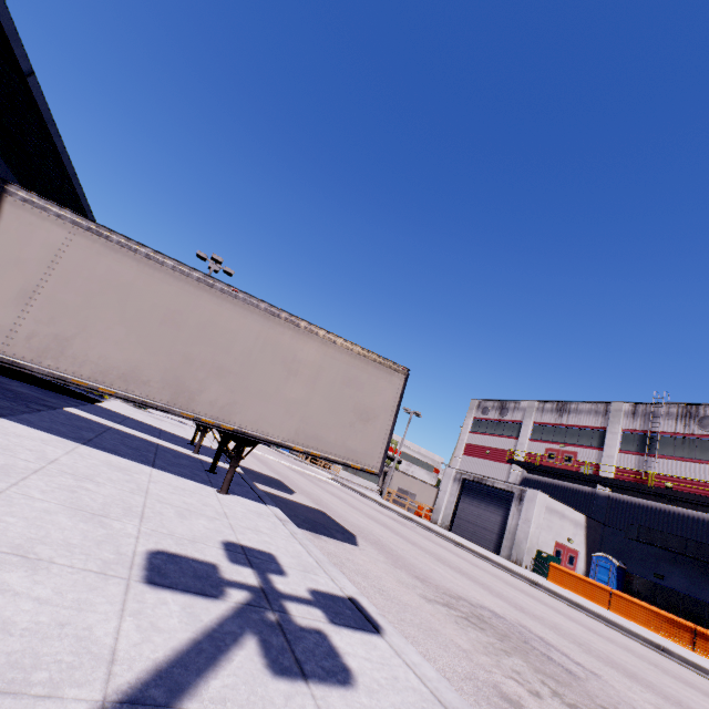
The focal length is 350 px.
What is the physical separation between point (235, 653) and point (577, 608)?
18.5 m

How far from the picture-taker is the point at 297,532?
21.4 ft

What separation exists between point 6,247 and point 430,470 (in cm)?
7495

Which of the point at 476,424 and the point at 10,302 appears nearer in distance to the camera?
the point at 10,302

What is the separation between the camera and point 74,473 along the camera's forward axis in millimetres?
4691

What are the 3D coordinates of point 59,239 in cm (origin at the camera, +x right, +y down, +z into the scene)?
(-519, -202, 623)

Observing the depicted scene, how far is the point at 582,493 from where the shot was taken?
95.7 ft

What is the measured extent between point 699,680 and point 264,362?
51.8 ft

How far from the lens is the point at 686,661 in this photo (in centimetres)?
1219

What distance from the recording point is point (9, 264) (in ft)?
19.3

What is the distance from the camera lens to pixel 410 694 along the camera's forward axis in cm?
282

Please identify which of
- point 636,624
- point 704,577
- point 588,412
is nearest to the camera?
point 636,624

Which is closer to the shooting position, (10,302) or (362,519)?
(10,302)

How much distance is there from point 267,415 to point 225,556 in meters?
3.74

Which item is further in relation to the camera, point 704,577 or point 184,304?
point 704,577

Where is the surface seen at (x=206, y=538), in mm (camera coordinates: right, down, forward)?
(-1807, 2254, 4332)

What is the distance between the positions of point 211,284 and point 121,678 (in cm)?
656

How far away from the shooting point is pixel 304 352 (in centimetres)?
813

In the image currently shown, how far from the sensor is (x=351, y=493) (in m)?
29.8

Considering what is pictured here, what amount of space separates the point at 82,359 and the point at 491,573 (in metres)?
16.9

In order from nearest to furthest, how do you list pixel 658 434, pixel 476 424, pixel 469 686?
pixel 469 686 < pixel 658 434 < pixel 476 424

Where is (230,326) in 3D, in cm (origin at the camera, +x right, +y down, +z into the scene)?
(-259, -59, 744)

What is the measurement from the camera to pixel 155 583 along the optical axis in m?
2.87
